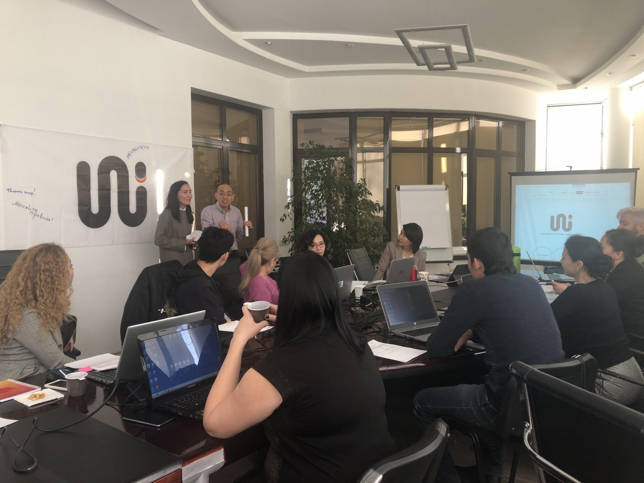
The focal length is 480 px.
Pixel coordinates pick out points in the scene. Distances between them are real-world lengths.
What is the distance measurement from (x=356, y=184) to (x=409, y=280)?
2.63 m

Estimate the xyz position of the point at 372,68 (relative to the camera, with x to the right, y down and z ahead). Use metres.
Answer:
(0.70, -2.42, 6.69)

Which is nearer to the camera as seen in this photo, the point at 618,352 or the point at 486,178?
the point at 618,352

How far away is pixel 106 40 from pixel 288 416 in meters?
4.31

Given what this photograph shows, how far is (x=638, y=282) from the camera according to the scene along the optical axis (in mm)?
2943

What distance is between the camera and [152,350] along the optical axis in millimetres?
1672

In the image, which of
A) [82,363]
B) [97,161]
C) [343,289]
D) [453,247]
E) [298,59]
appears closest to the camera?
[82,363]

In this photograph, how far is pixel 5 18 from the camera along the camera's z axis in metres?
3.63

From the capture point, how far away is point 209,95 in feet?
19.0

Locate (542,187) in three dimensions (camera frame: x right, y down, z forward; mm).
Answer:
(2784, -684, 6043)

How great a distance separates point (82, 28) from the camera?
4211mm

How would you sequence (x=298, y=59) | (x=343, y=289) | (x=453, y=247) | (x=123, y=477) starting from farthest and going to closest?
1. (x=453, y=247)
2. (x=298, y=59)
3. (x=343, y=289)
4. (x=123, y=477)

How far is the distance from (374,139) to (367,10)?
2.42 metres

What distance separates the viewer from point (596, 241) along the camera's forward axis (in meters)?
2.69

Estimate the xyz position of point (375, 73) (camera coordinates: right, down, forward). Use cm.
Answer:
(77, -243, 693)

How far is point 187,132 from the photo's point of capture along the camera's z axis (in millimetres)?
5309

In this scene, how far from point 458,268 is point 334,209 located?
86.1 inches

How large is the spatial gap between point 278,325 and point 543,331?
1305mm

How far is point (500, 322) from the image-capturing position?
2102 millimetres

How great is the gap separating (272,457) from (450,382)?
206cm

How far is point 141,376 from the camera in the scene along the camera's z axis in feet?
6.10

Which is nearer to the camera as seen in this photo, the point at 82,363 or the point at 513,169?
the point at 82,363

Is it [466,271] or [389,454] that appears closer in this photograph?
[389,454]
